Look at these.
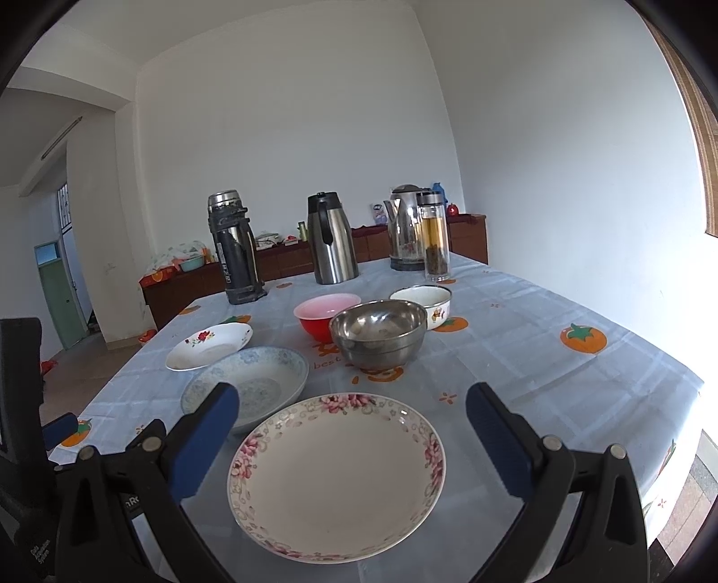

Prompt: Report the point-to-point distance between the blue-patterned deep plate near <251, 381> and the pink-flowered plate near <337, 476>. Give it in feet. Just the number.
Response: 0.7

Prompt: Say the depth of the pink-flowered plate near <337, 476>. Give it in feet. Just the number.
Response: 0.7

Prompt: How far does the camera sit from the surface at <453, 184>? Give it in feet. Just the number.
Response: 8.7

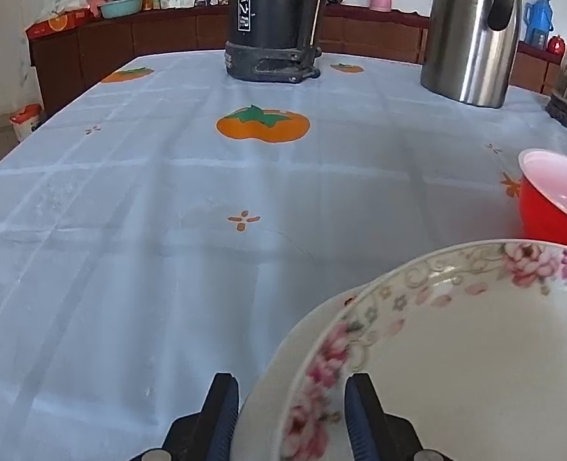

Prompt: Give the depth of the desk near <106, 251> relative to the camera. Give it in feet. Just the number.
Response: 0.7

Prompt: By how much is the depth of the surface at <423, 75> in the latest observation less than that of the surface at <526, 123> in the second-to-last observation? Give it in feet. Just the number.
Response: 2.9

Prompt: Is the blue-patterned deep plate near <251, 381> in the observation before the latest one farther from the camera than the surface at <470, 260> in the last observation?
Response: Yep.

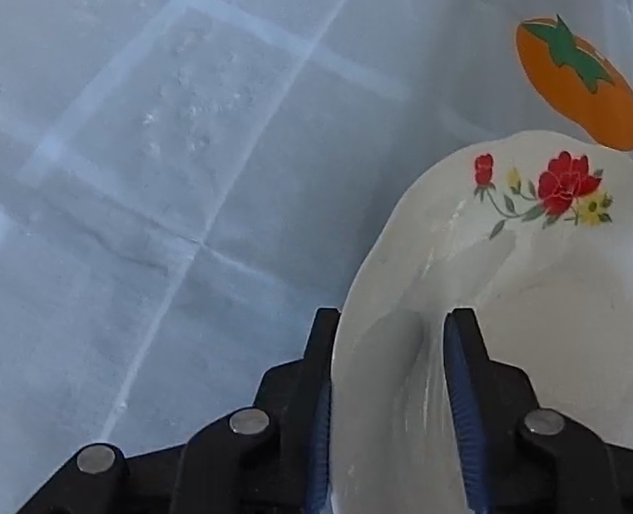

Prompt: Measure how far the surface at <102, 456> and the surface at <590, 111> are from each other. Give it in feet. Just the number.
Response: 0.8

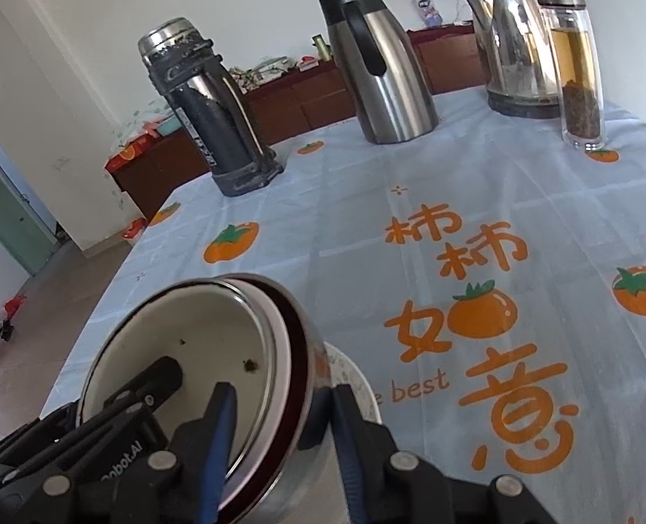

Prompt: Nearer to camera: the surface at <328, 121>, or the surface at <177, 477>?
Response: surface at <177, 477>

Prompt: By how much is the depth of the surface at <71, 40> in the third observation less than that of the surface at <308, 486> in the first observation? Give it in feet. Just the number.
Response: 0.1

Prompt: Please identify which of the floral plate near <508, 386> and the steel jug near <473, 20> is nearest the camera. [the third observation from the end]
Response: floral plate

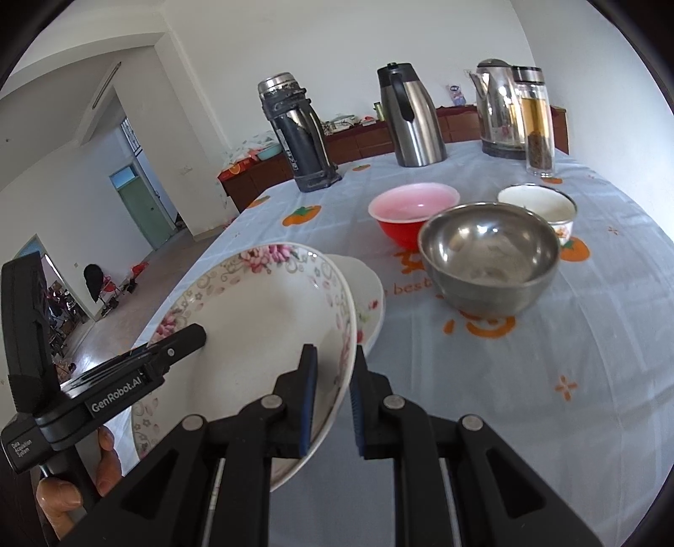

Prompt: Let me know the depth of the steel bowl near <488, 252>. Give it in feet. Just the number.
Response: 0.7

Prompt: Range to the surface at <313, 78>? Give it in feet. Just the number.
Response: 6.4

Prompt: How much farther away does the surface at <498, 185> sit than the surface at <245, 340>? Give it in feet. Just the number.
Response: 0.6

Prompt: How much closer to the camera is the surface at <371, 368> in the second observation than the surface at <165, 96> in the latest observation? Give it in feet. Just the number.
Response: 6.9

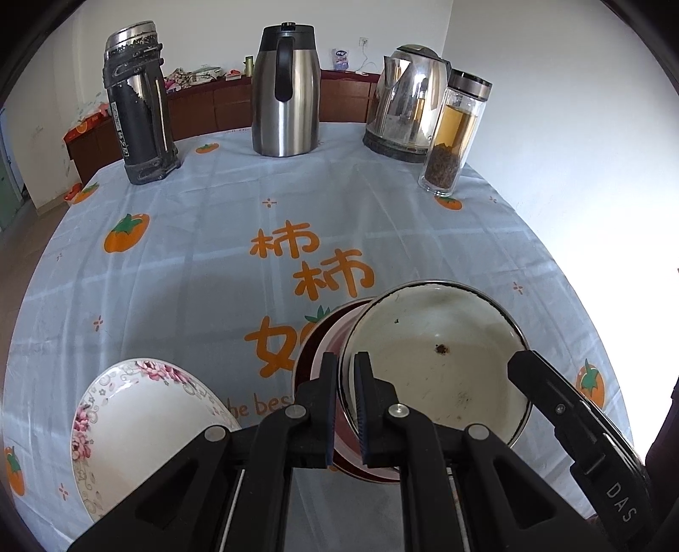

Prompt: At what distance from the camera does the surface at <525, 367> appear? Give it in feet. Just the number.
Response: 0.3

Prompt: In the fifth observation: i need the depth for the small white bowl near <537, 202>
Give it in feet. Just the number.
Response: 0.8

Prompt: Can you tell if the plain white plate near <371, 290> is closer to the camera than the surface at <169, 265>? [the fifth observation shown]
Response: Yep.

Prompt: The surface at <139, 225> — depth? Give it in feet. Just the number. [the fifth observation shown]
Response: 15.4

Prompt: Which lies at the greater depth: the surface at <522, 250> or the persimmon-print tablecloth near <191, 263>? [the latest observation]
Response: surface at <522, 250>

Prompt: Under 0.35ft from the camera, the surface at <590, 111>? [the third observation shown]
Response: Nope.

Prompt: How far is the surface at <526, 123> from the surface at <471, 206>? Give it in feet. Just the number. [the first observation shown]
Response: 4.0

